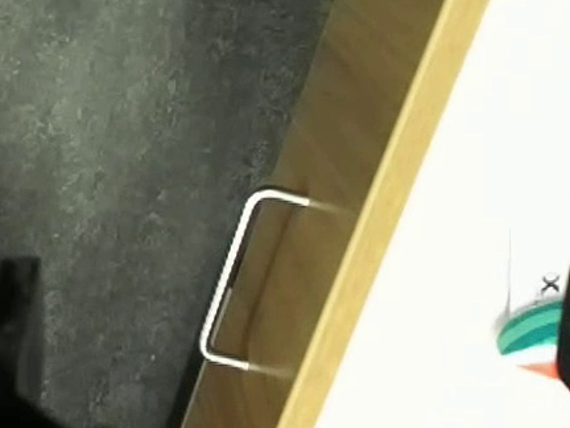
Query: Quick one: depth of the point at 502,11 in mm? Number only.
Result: 449
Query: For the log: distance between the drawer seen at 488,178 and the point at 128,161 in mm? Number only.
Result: 810
